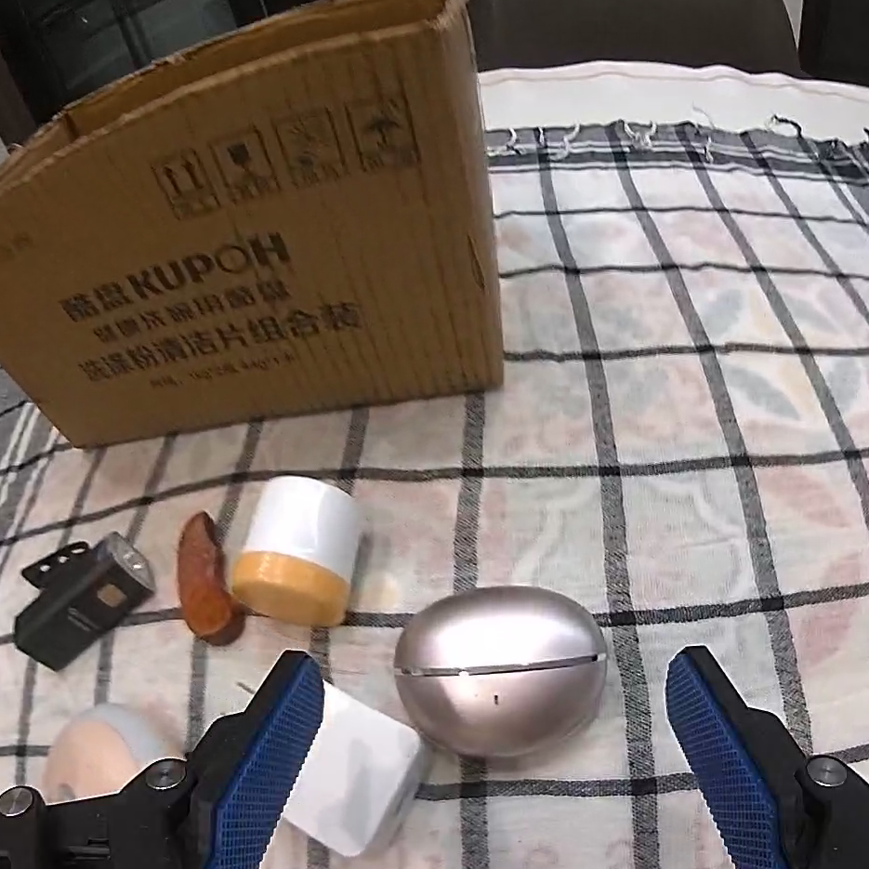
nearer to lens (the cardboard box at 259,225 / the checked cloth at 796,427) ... The cardboard box.
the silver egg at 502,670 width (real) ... 6.1 centimeters.
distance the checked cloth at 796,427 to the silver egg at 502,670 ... 15.7 centimeters.
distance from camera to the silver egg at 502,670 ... 15.4 centimeters.
